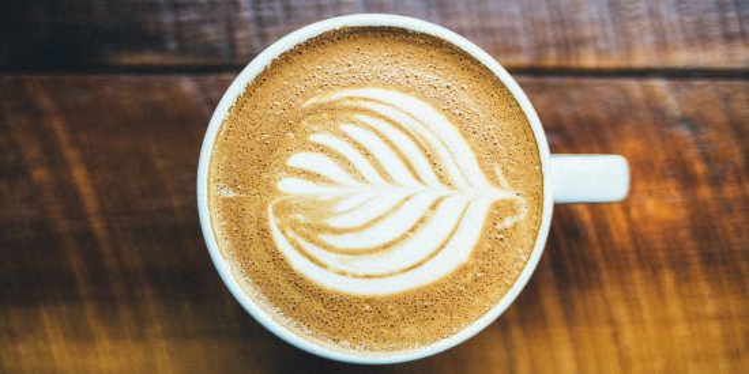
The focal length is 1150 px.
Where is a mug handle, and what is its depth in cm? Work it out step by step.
Pixel: (590, 178)
Edge pixels: (552, 178), (628, 178)
Size in the image = 628 − 552 = 76 px
Actual size ≈ 2.2 cm
Depth = focal length × actual size ÷ size in the image = 1150 × 2.2 ÷ 76 = 33.3 cm
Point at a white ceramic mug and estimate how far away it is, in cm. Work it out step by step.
Pixel: (553, 169)
Edge pixels: (198, 185), (627, 181)
Size in the image = √((627 − 198)² + (185 − 181)²) = 429 px
Actual size ≈ 12.5 cm
Depth = focal length × actual size ÷ size in the image = 1150 × 12.5 ÷ 429 = 33.5 cm
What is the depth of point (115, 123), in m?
0.377
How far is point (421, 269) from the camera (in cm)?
33.5
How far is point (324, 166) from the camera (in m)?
0.332
